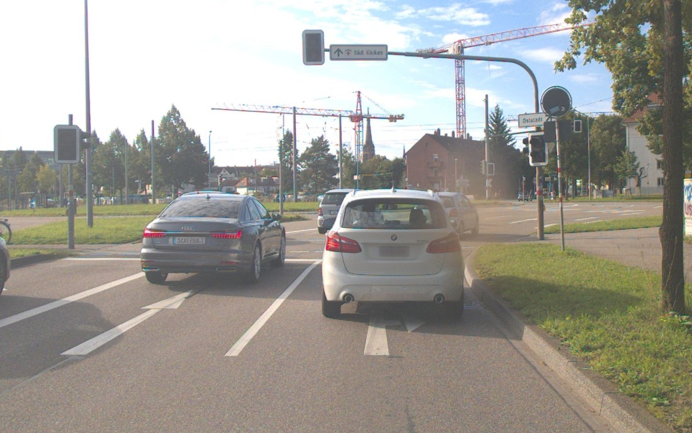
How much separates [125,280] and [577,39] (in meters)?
8.59

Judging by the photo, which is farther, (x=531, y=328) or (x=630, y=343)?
(x=531, y=328)

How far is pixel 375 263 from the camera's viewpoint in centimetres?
890

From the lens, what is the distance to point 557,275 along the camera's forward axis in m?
11.7

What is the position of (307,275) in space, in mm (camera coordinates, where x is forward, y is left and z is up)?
(14380, 712, -1042)

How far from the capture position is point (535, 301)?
9526mm

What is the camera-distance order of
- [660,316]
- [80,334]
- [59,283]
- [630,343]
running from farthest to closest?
[59,283] > [80,334] > [660,316] > [630,343]

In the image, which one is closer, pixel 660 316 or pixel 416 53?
pixel 660 316

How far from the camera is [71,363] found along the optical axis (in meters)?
7.19

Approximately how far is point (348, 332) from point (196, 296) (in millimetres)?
3718

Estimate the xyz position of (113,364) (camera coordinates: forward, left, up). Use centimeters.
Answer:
(706, 208, -126)

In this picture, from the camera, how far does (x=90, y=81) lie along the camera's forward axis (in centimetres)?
2688

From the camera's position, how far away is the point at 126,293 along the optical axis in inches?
470

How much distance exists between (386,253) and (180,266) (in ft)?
14.1

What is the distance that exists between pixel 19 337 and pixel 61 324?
0.90 m

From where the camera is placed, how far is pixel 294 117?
70647 mm

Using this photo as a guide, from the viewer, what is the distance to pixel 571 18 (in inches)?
384

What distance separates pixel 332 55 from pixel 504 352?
1681cm

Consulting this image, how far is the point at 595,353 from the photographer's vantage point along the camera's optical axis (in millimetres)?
6442

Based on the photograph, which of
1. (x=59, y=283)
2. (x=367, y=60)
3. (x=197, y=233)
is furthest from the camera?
(x=367, y=60)

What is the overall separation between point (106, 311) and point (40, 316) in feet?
2.75

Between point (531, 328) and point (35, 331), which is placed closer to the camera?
point (531, 328)

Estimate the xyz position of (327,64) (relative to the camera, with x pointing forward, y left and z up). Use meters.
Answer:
(22.96, 0.56, 4.35)
